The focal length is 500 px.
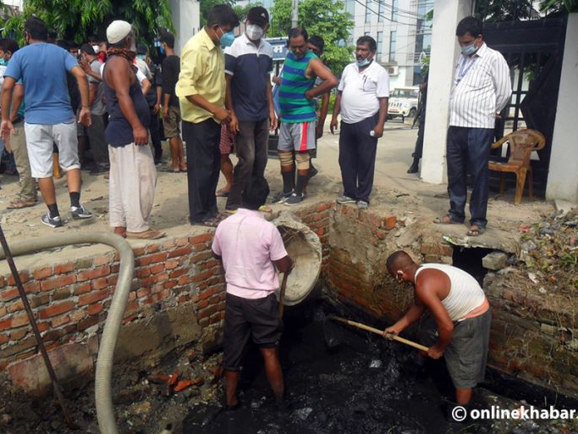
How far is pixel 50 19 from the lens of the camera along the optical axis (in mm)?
7521

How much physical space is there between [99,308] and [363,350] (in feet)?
9.06

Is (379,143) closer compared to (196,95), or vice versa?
(196,95)

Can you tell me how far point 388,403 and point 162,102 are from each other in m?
5.13

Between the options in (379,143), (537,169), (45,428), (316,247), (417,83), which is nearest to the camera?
(45,428)

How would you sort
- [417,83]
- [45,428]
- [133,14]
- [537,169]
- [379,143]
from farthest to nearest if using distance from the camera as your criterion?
[417,83] > [379,143] > [133,14] > [537,169] > [45,428]

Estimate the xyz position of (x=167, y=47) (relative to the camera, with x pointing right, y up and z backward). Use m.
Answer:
(-1.72, 2.41, -7.05)

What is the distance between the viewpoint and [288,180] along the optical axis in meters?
5.79

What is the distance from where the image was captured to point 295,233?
478cm

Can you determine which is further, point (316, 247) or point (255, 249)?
point (316, 247)

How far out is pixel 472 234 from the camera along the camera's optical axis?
4.76 meters

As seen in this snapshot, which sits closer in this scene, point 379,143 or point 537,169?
point 537,169

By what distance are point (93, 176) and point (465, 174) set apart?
4896 millimetres

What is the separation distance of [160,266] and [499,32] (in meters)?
5.17

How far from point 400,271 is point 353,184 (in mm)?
2004

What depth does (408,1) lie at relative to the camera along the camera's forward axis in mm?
42129

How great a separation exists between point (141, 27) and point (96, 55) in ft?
4.37

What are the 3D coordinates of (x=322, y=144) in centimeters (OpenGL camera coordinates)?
(73, 161, -1099)

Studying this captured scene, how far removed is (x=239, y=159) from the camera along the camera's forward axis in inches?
201

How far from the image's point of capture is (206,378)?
4674 mm

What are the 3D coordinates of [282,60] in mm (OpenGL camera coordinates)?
(-127, 2951, -9367)

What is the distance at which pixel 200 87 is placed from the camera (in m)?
4.44

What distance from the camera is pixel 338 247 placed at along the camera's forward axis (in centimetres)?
600
